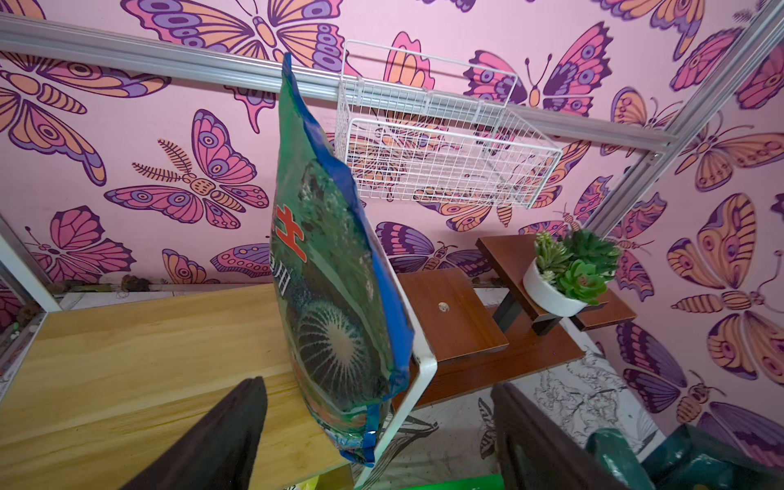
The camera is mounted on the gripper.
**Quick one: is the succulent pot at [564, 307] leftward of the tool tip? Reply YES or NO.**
NO

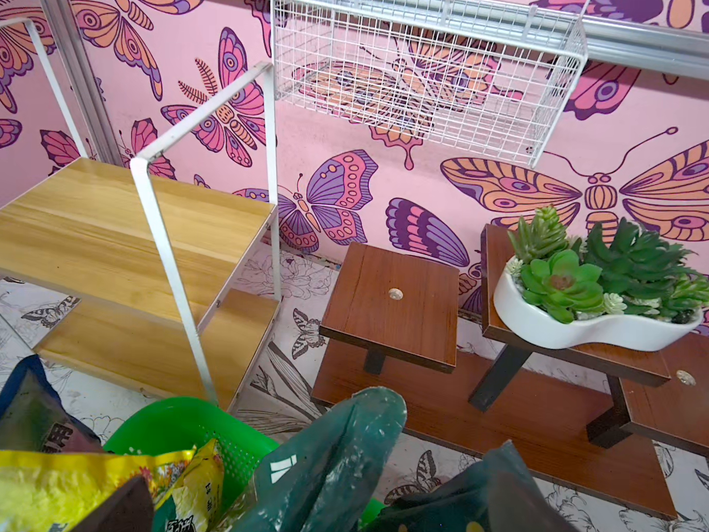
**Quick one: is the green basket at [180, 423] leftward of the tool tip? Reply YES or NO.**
YES

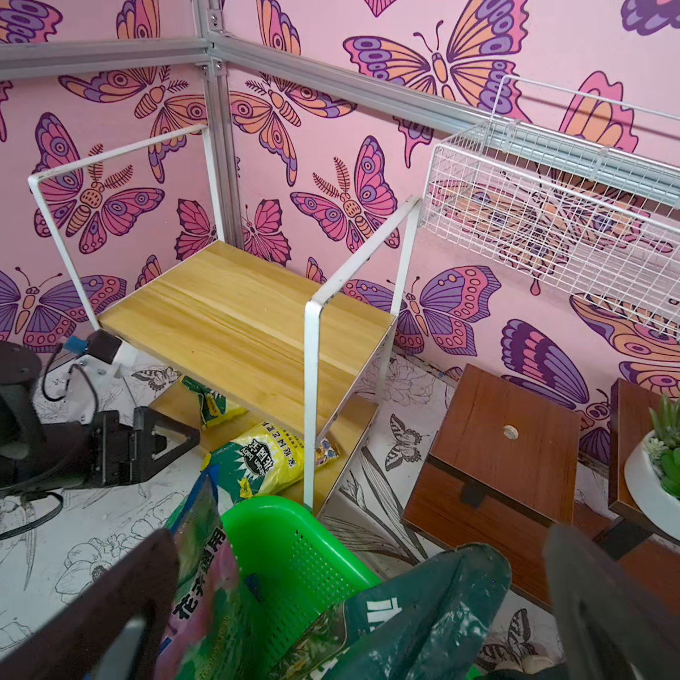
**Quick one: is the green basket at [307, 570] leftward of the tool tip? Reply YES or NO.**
YES

